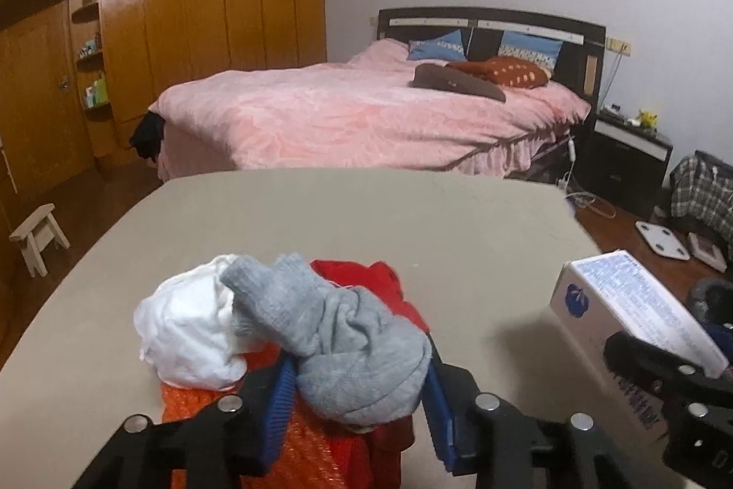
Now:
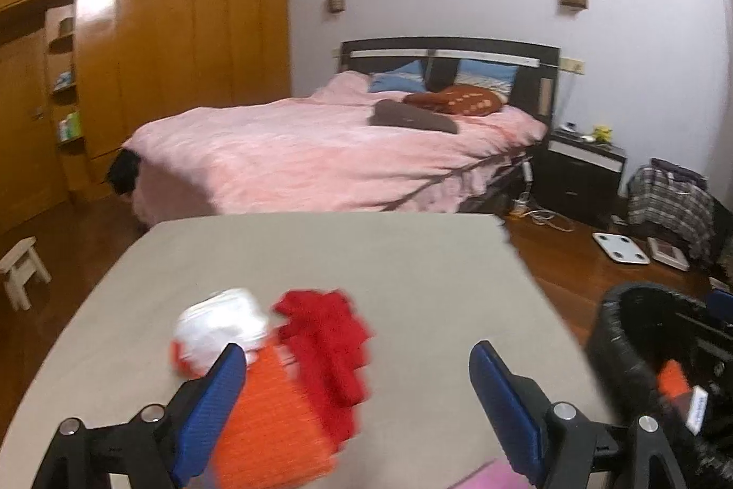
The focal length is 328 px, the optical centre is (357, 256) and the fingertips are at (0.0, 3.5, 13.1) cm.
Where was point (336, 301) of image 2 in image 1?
[381, 275]
